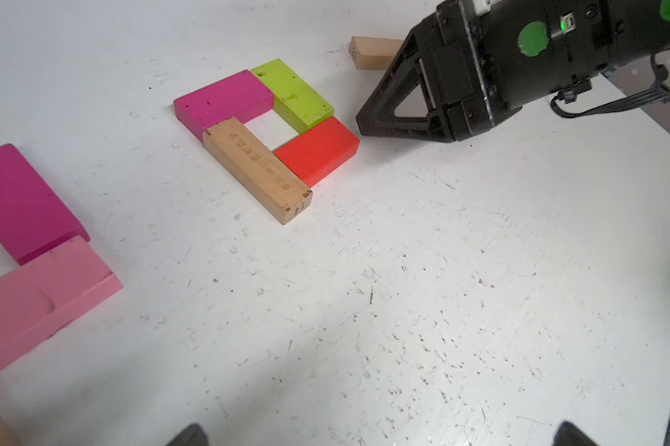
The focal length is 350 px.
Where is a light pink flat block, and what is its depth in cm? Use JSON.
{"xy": [22, 307], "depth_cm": 15.0}
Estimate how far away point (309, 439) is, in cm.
17.5
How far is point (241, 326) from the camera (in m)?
0.190
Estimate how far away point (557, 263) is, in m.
0.292
